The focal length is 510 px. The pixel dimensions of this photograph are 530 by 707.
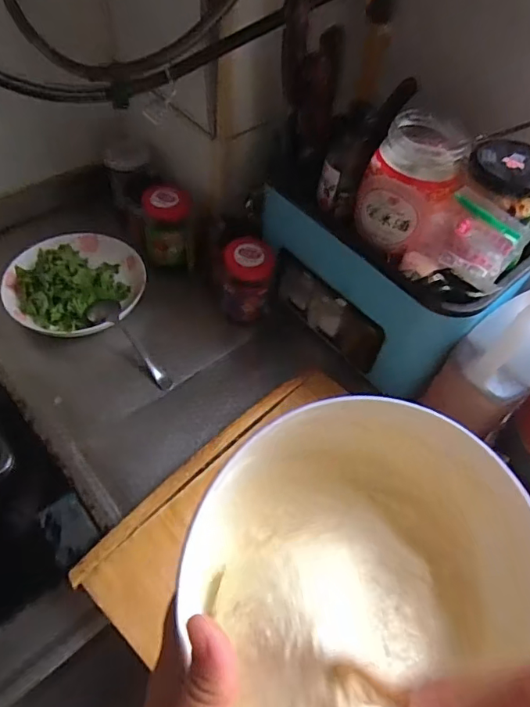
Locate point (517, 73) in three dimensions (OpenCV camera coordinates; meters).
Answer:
(0.305, -0.337, 0.611)

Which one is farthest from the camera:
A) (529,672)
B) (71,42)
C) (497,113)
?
(71,42)

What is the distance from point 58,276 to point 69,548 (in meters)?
0.358

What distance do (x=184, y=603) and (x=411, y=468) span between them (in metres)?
0.143

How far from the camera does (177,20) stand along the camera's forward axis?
732 mm

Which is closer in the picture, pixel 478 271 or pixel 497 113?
pixel 478 271

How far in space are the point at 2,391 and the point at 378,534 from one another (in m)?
0.541

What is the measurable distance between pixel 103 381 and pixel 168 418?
0.355 feet

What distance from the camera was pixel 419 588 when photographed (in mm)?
268

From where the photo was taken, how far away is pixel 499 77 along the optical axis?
0.627m

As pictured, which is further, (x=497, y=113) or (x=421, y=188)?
(x=497, y=113)

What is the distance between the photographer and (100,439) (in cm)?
60.9

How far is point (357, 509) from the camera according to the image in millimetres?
286

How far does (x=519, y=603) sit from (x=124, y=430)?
47.4 cm

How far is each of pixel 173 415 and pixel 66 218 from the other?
1.440ft

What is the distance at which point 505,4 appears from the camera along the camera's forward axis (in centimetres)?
59.0

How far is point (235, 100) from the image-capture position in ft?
2.107

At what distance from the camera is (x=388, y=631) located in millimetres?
251

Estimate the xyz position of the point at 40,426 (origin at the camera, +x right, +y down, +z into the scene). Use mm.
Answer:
(-271, 88, 610)

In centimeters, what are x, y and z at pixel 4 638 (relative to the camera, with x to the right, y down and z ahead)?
(-24.5, 26.8, 47.6)

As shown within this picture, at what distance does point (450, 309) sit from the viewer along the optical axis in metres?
0.537

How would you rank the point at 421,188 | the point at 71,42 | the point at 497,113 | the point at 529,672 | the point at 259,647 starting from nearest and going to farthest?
the point at 529,672, the point at 259,647, the point at 421,188, the point at 497,113, the point at 71,42

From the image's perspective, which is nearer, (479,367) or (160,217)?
(479,367)
